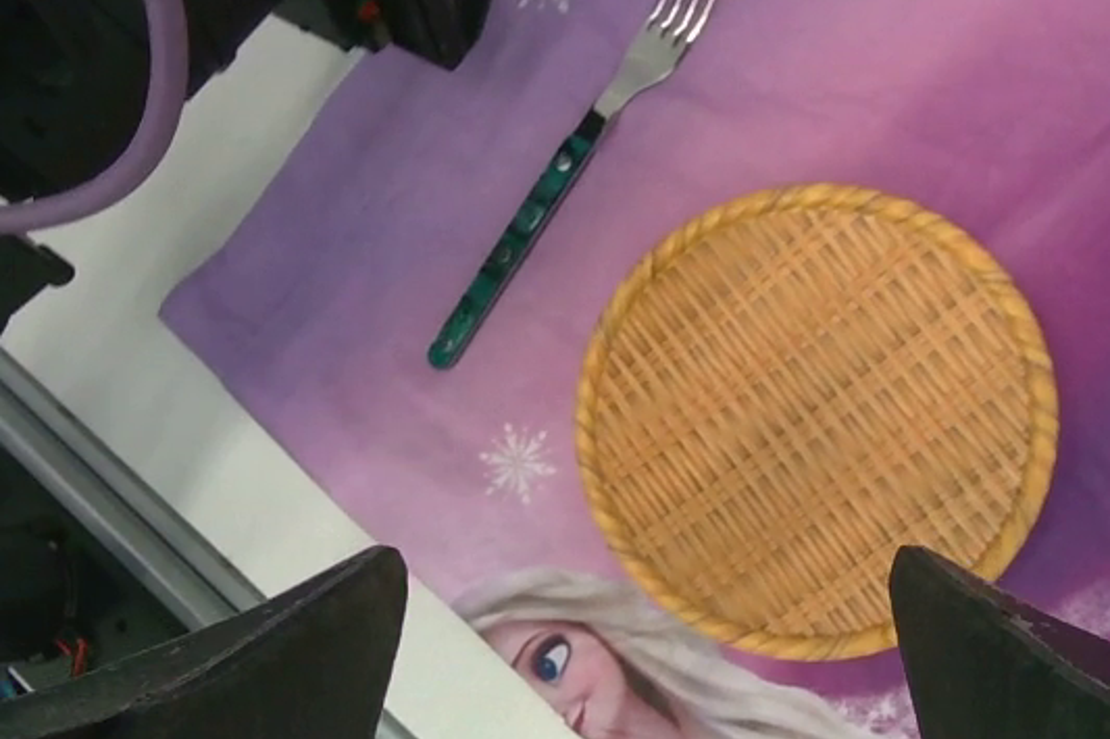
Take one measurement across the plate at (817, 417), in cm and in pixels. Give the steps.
Physical span ≈ 17.7 cm
Edge pixels: (615, 549), (1015, 286)
Span in pixels = sqrt((1015 - 615)^2 + (549 - 286)^2) = 479 px
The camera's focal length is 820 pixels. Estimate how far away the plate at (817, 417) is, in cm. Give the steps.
Distance = focal length * physical span / span in pixels = 820 * 17.7 / 479 = 30.3 cm
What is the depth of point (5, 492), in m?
0.40
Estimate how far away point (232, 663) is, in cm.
9.2
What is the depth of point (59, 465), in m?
0.40
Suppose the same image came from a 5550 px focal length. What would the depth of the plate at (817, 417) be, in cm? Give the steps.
Distance = focal length * physical span / span in pixels = 5550 * 17.7 / 479 = 205.1 cm
